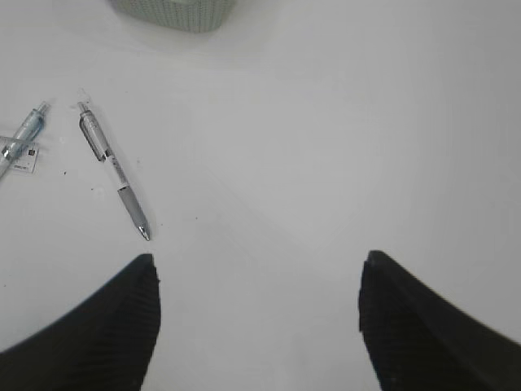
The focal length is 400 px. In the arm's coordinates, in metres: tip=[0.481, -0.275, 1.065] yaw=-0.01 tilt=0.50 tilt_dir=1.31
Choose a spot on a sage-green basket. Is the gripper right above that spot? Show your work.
Sage-green basket: at (189, 15)
Where the gripper would land: (216, 221)
Gap right in the image ~ -0.025 m
Gap up in the image ~ 0.192 m
Image right, in the arm's axes = (cos(yaw), sin(yaw)) = (cos(-0.01), sin(-0.01)) = (1.000, -0.010)
Image up, in the arm's axes = (-sin(yaw), cos(yaw)) = (0.010, 1.000)
Move = gap right * image right + gap up * image up = -0.025 * (1.000, -0.010) + 0.192 * (0.010, 1.000) = (-0.023, 0.192) m
Goal = tip + move = (0.481, -0.275) + (-0.023, 0.192) = (0.458, -0.083) m
Length of the move = sqrt((-0.023)**2 + 0.192**2) = 0.193 m
Lined up (within 0.02 m)? 0.193 >= 0.02, so no
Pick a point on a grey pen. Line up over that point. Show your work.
Grey pen: at (89, 125)
Where the gripper would land: (216, 221)
Gap right in the image ~ -0.120 m
Gap up in the image ~ 0.093 m
Image right, in the arm's axes = (cos(yaw), sin(yaw)) = (cos(-0.01), sin(-0.01)) = (1.000, -0.010)
Image up, in the arm's axes = (-sin(yaw), cos(yaw)) = (0.010, 1.000)
Move = gap right * image right + gap up * image up = -0.120 * (1.000, -0.010) + 0.093 * (0.010, 1.000) = (-0.119, 0.094) m
Goal = tip + move = (0.481, -0.275) + (-0.119, 0.094) = (0.362, -0.181) m
Length of the move = sqrt((-0.119)**2 + 0.094**2) = 0.152 m
Lined up already (within 0.02 m)? 0.152 >= 0.02, so no
